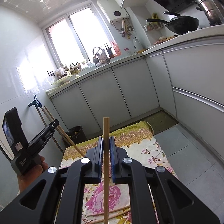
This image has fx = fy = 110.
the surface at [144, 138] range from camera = 550 millimetres.
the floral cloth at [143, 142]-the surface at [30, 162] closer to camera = The surface at [30, 162].
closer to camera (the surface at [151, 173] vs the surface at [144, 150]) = The surface at [151, 173].
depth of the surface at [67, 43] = 1505 millimetres.
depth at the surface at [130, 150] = 518 millimetres.
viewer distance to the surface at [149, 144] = 494 millimetres.
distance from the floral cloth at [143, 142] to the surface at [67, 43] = 1956 millimetres.
